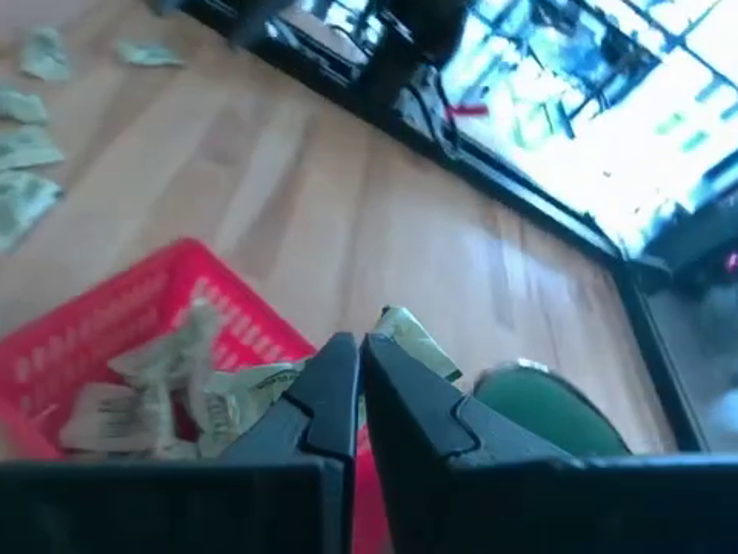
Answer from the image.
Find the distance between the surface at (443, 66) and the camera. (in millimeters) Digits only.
512
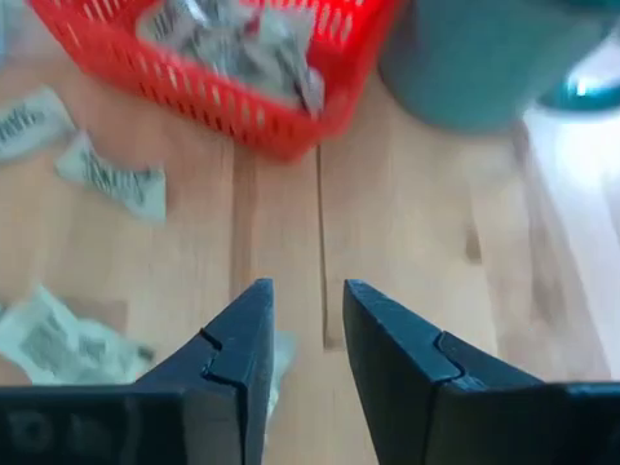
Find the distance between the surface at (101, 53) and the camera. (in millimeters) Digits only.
182
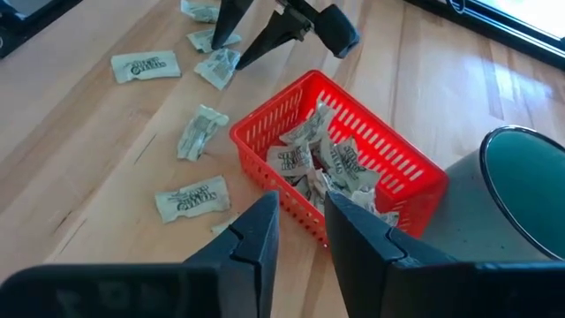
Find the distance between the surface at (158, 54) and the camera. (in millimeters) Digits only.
290
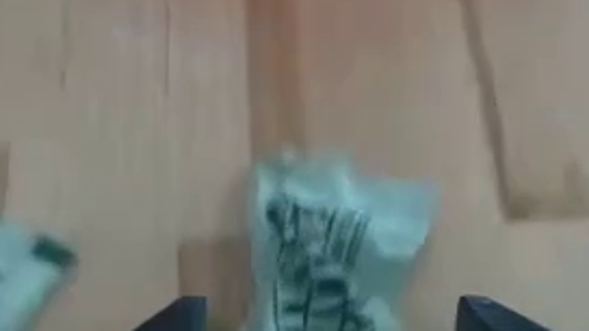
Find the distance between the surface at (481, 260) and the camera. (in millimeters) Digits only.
121
